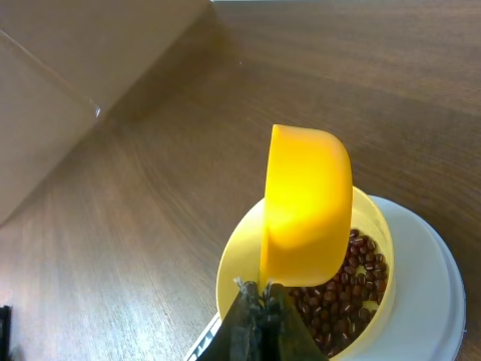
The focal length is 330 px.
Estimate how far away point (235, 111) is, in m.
0.501
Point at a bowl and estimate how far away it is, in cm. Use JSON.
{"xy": [241, 256], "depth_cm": 24.0}
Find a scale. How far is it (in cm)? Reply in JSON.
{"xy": [421, 336], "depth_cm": 18.4}
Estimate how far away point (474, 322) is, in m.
0.205
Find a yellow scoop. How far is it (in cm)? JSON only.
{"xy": [309, 185], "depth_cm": 10.8}
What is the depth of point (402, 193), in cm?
28.0
